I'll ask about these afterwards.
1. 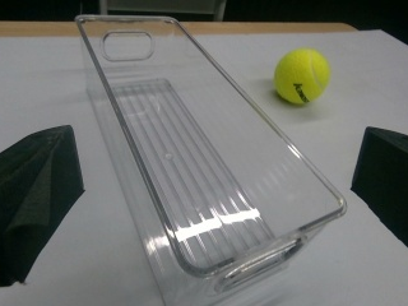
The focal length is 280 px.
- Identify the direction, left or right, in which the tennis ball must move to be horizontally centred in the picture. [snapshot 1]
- Left
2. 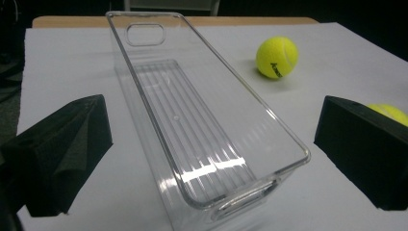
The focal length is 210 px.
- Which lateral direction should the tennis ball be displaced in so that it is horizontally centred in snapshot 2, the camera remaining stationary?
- Left
